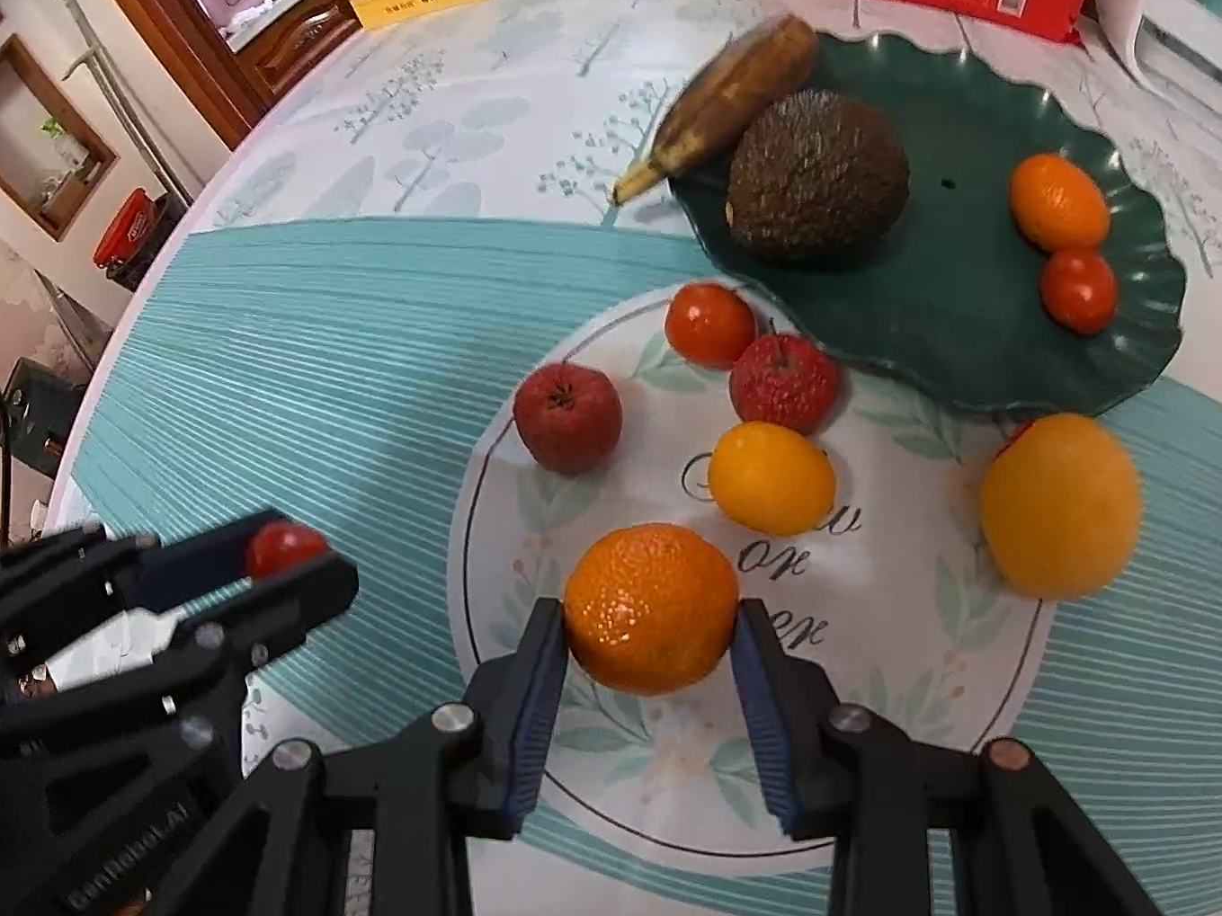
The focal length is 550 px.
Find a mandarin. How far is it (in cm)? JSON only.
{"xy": [652, 608], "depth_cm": 10.8}
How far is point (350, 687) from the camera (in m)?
0.168
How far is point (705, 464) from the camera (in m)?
0.177
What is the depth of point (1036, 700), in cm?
13.2
